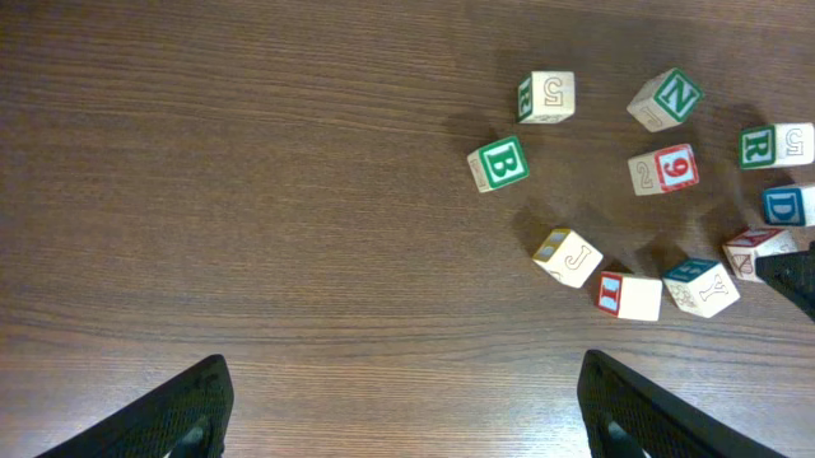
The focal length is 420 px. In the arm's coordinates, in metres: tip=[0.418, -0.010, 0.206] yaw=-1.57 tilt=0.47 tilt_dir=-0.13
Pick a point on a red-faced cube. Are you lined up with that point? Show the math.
Red-faced cube: at (664, 171)
Where the gripper would land: (387, 277)
Error right in the picture: about 0.196 m
Error up in the picture: about 0.080 m
Picture right, in the arm's axes = (cos(yaw), sin(yaw)) = (cos(-1.57), sin(-1.57)) = (0.001, -1.000)
Picture up, in the arm's axes = (-sin(yaw), cos(yaw)) = (1.000, 0.001)
Move = error right * picture right + error up * picture up = 0.196 * (0.001, -1.000) + 0.080 * (1.000, 0.001) = (0.080, -0.196) m
Goal = tip + move = (0.418, -0.010) + (0.080, -0.196) = (0.498, -0.206) m
Distance to move = sqrt(0.080^2 + (-0.196)^2) = 0.212 m
Lined up (within 0.02 m)? 0.212 >= 0.02, so no
